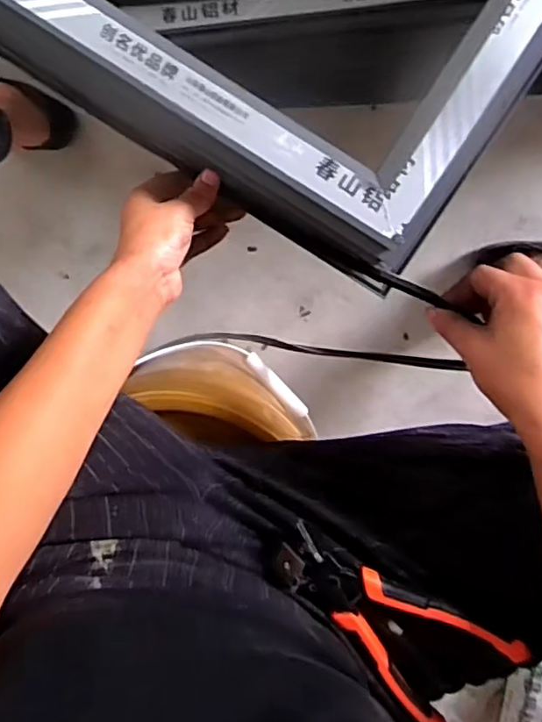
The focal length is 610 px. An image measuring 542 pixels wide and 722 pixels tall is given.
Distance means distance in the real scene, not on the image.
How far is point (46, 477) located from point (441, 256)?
691 millimetres

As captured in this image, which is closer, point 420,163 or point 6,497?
point 6,497

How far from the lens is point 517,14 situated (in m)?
0.398

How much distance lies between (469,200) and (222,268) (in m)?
0.362

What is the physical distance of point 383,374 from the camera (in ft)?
3.073

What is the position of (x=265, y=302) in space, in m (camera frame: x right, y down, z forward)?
(-0.009, -0.088, 0.912)

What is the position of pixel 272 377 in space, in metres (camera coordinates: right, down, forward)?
(0.001, 0.019, 0.772)

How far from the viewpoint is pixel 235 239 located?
88.9 cm

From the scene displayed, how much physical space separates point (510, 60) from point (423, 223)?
11.9cm

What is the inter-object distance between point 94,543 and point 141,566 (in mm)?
36

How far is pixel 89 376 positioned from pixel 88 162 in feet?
1.907

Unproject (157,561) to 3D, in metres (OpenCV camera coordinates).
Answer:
(-0.075, 0.130, 0.410)

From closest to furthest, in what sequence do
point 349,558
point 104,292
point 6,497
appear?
point 6,497 < point 104,292 < point 349,558

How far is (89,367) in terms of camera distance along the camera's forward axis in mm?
404

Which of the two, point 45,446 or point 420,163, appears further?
point 420,163

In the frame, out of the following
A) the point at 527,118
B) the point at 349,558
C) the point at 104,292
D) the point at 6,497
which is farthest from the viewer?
the point at 527,118

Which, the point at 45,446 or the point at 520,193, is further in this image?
the point at 520,193

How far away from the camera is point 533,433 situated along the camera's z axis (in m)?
0.411

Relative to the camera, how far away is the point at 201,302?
912 mm

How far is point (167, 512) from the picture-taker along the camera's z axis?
449 mm

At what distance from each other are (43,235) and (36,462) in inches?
24.85

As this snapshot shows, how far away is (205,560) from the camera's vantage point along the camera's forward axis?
42.6cm

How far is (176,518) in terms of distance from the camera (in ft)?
1.452
